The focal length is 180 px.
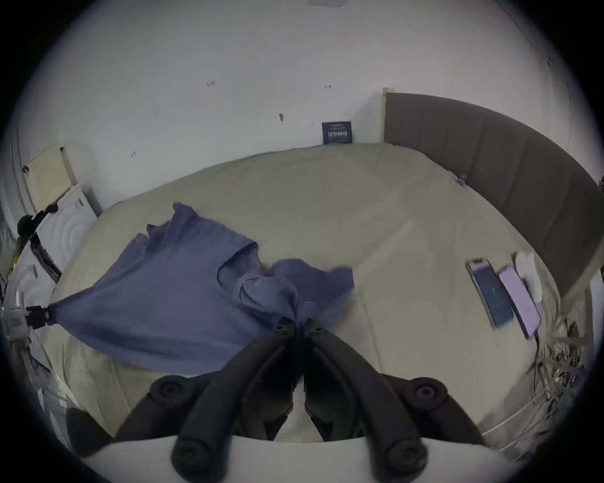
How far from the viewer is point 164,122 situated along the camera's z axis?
652 mm

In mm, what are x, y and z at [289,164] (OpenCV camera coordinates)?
(-47, -293, 640)

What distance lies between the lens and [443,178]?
423 mm

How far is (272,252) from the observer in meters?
0.319

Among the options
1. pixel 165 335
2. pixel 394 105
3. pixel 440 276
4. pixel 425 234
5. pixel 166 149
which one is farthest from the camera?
pixel 166 149

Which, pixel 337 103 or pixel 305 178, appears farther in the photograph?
pixel 337 103

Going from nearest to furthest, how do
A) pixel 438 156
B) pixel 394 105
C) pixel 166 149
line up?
pixel 438 156
pixel 394 105
pixel 166 149

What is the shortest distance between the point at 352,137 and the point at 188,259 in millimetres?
1040

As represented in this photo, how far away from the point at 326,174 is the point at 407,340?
1.593 feet

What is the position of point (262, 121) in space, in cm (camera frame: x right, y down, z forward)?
(-21.2, -64.1, 79.5)

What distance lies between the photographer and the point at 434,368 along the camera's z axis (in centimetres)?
14.7

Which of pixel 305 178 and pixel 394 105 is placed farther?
pixel 394 105

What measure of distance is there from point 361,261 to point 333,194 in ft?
0.700

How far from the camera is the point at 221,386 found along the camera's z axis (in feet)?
0.149

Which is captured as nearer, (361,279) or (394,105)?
(361,279)

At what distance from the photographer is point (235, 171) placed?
67.6 cm

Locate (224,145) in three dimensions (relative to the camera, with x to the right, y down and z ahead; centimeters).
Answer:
(-43.1, -53.4, 84.0)

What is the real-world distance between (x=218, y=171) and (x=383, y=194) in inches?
27.46

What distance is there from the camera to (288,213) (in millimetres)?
398

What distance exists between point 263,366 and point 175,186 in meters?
0.947

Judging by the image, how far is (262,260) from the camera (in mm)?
306

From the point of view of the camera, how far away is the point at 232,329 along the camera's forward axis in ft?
0.671

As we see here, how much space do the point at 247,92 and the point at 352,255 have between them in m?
0.946
